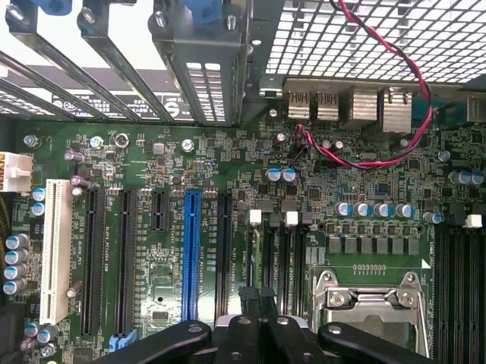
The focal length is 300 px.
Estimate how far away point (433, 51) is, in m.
0.129
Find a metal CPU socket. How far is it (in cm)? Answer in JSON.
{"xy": [367, 303], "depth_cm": 18.8}
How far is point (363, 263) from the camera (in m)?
0.196
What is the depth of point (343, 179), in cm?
19.7
